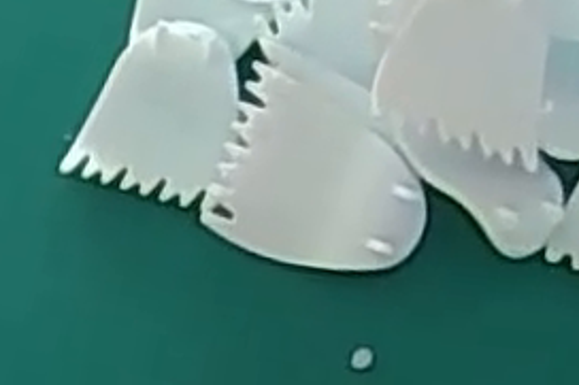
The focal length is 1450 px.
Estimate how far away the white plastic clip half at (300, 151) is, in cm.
33.7
